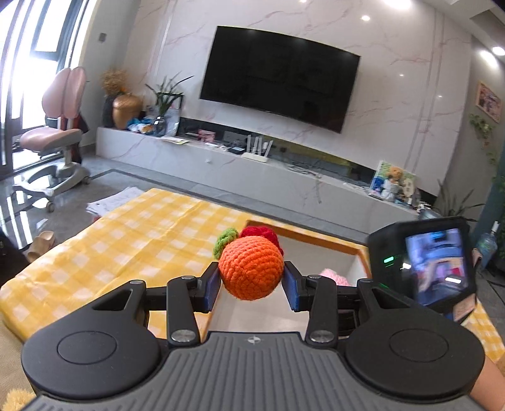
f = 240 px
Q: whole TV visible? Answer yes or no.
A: yes
